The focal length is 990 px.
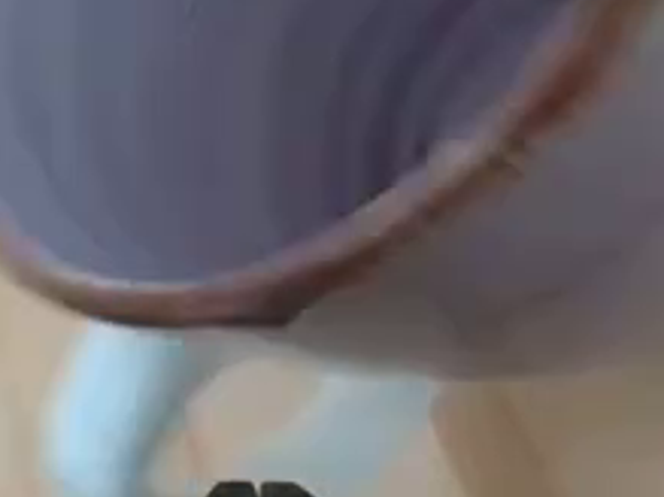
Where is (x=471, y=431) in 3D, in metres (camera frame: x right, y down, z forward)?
(0.023, 0.032, 0.172)

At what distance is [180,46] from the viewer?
0.126 metres

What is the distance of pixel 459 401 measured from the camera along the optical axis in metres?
0.174

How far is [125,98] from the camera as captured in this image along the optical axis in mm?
119

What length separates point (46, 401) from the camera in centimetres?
22.7

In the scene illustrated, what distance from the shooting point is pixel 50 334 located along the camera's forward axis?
0.231 metres

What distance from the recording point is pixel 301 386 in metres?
0.190

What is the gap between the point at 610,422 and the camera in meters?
0.160

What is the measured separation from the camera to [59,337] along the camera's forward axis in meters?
0.230

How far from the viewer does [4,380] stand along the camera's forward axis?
0.776 feet

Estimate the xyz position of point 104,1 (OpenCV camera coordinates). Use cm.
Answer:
(-2.7, -2.9, 11.8)

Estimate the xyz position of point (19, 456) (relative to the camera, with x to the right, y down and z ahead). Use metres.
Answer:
(-0.076, 0.050, 0.228)
